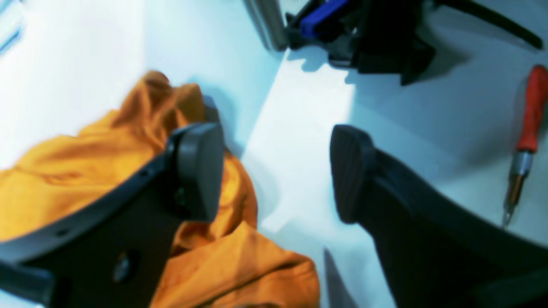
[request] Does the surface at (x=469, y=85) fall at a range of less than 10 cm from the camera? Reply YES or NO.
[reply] NO
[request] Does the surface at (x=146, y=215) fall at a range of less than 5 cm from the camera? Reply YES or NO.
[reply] NO
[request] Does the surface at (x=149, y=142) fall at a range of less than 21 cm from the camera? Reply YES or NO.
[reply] NO
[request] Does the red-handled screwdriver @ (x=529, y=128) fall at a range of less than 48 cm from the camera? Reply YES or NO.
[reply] YES
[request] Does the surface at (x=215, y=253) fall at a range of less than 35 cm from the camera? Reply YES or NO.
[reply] YES
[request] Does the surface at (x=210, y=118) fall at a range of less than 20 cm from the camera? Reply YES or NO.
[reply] NO
